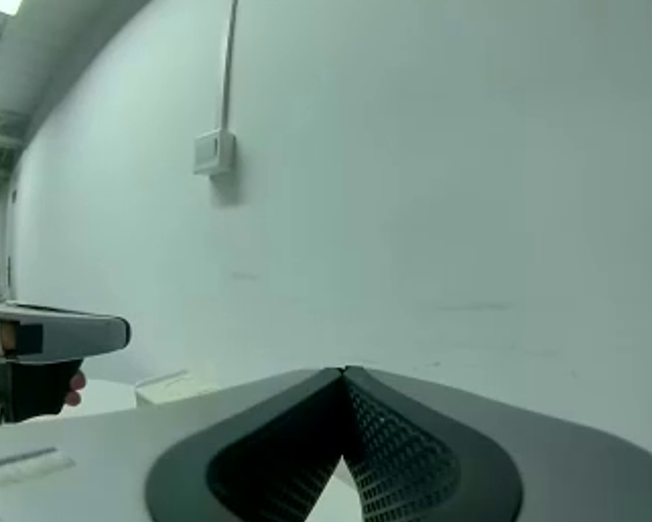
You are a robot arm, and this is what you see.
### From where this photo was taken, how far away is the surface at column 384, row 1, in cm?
It's 43.8 cm away.

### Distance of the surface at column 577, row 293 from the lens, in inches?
Close to 12.8 in.

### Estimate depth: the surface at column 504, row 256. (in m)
I'd estimate 0.373 m.

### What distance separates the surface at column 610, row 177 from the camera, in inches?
It's about 11.6 in away.

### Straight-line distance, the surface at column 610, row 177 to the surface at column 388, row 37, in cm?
Estimated: 41.4 cm.

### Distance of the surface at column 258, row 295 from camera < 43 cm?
Nope.

